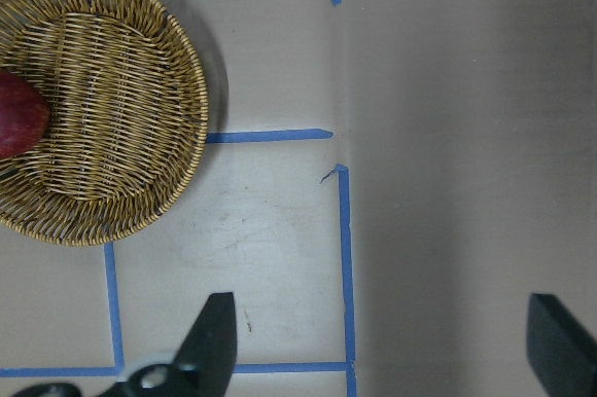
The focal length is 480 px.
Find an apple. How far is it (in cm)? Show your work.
Pixel: (24, 108)
Opposite edges: (24, 80), (24, 152)
Size in pixels = 152 - 80 = 72 px
Actual size ≈ 6.3 cm
Depth = focal length × actual size / size in pixels = 480 × 6.3 / 72 = 42.0 cm
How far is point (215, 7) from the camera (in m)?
0.44
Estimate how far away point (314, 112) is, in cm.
45.3
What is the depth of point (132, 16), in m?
0.43
